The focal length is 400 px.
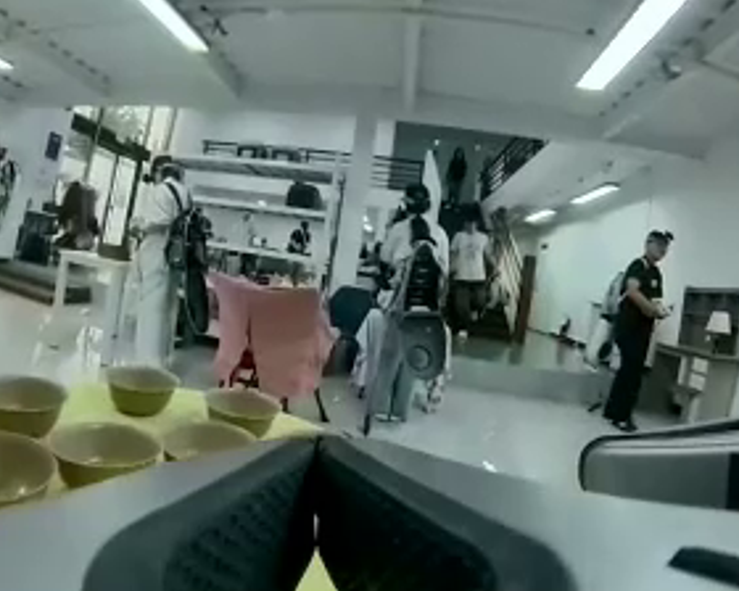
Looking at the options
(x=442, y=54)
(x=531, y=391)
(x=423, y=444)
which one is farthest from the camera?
(x=531, y=391)

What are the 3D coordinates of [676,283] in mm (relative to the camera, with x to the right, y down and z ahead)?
(3540, -45, 4134)

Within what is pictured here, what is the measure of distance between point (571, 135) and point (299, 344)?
150.33 inches

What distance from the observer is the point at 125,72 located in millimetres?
3886

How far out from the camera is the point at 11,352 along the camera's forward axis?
227.3cm

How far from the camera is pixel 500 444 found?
8.832 feet

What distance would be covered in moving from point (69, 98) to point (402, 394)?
543.1cm

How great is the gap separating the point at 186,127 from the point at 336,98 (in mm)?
2318

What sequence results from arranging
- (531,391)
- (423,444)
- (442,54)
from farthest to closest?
1. (531,391)
2. (442,54)
3. (423,444)

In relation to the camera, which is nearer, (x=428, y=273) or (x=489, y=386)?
(x=428, y=273)

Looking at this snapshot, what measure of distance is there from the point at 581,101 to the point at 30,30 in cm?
594.2

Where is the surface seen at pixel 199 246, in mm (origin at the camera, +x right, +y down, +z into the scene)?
(-1233, -341, 2706)

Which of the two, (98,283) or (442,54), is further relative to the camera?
(98,283)

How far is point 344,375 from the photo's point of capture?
3.721 m

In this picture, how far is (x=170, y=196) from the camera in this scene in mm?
2523

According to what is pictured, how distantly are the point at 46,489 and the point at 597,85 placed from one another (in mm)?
3541

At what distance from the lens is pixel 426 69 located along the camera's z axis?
3483 millimetres

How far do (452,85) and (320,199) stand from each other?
1.812m

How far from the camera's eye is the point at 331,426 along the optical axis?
8.298ft

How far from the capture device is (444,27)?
276.1cm

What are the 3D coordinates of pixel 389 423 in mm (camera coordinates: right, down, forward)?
(146, 891, 2768)

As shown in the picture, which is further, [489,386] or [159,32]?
[489,386]

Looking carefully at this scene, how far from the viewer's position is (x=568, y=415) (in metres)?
3.506
